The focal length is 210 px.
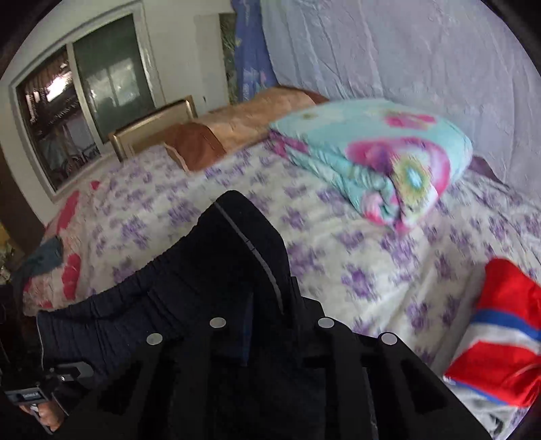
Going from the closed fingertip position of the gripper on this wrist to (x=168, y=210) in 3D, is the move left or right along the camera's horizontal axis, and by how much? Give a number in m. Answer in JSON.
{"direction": "left", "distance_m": 0.241}

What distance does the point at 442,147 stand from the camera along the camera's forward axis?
0.324 m

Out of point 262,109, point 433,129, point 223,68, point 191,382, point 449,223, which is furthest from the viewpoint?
point 223,68

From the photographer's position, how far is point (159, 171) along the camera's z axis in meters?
0.590

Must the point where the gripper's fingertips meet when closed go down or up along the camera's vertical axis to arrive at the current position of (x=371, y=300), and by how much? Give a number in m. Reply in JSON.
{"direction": "down", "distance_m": 0.061}

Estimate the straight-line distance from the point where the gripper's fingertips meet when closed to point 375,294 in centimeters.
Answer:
20.4

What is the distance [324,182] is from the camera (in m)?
0.434

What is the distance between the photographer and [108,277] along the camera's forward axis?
1.064ft

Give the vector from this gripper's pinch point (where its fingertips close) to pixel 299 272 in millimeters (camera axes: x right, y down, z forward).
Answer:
(40, 24, 170)

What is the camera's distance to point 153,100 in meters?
1.142

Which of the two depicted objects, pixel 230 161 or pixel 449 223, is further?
pixel 230 161

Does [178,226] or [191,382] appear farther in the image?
[178,226]

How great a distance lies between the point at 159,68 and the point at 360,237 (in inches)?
62.77

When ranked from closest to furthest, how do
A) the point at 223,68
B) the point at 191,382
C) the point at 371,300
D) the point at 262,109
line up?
the point at 191,382 → the point at 371,300 → the point at 262,109 → the point at 223,68

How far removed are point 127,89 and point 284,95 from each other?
1313 millimetres

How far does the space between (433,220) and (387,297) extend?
0.213 meters

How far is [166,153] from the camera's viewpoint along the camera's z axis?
68.9 centimetres

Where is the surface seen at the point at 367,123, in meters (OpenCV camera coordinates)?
(0.224, -0.251, 0.405)

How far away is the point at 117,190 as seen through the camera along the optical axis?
1.826ft

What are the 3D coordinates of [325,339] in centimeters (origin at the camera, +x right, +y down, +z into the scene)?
(2.0, 3.9, 6.6)

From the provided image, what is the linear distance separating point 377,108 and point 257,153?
1.245 feet

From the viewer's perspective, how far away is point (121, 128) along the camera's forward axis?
1.012 m

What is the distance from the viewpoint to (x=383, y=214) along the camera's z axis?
33.8cm

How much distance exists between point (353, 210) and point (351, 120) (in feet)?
0.800

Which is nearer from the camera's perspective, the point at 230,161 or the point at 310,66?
the point at 230,161

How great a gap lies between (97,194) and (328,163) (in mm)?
793

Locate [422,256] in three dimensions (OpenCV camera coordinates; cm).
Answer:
(25.5, 4.3, 28.5)
